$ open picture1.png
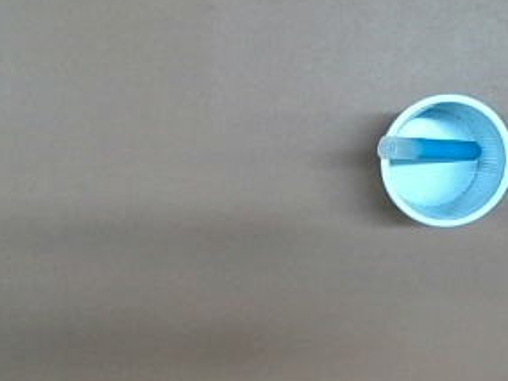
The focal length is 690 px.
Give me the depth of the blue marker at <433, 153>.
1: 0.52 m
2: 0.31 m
1: 0.52 m

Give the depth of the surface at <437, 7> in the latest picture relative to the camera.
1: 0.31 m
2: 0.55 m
2: 0.55 m

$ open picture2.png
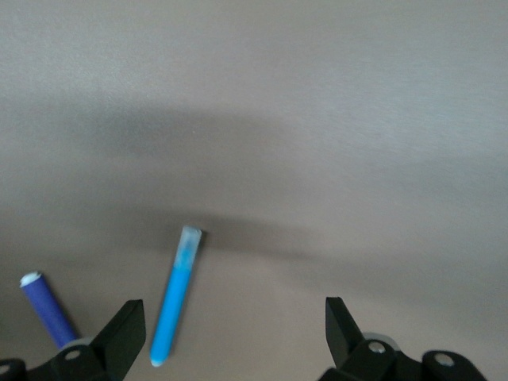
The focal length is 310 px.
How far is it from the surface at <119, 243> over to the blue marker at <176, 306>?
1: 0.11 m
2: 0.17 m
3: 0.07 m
3: 0.07 m

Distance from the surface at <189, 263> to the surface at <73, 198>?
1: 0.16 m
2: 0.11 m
2: 0.11 m

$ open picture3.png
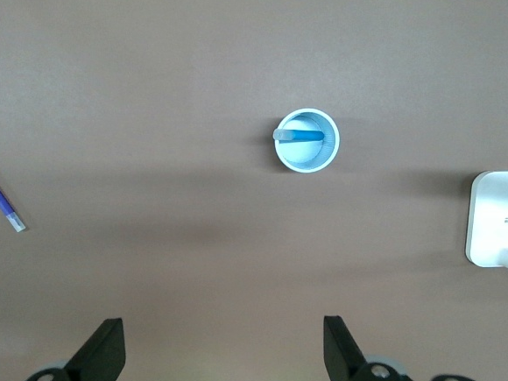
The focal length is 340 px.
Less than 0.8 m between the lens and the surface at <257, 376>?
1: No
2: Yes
2: Yes

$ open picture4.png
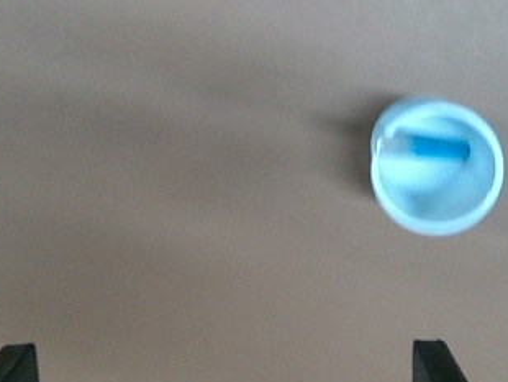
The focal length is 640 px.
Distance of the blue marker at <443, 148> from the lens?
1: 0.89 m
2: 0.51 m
2: 0.51 m

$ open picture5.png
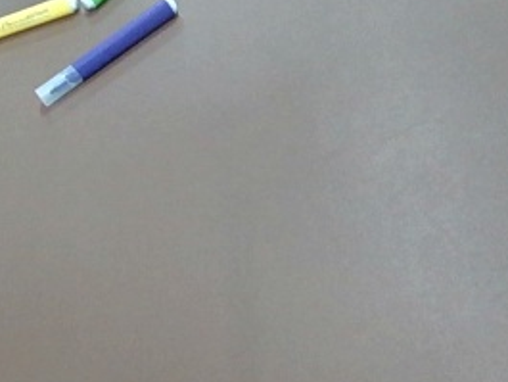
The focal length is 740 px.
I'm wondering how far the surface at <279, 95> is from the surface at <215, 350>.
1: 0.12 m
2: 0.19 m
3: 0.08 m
2: 0.19 m

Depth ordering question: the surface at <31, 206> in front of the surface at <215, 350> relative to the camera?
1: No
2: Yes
1: No

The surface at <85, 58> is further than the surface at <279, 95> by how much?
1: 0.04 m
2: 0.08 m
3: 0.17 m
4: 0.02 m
2: 0.08 m

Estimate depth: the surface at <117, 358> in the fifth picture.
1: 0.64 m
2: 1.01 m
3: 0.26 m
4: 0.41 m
4: 0.41 m

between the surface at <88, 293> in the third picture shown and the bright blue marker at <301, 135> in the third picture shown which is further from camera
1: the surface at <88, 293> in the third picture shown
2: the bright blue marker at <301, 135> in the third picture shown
1: the surface at <88, 293> in the third picture shown

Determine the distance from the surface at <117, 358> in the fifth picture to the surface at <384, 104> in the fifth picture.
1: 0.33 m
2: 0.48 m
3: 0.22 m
3: 0.22 m

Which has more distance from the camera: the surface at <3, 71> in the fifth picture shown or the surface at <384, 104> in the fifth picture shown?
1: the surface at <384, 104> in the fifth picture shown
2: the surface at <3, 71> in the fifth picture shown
2: the surface at <3, 71> in the fifth picture shown

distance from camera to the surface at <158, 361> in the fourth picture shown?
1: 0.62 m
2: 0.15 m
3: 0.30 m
1: 0.62 m

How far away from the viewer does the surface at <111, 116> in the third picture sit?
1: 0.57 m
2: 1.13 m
1: 0.57 m

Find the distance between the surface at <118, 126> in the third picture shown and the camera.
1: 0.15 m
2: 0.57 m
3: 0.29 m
2: 0.57 m

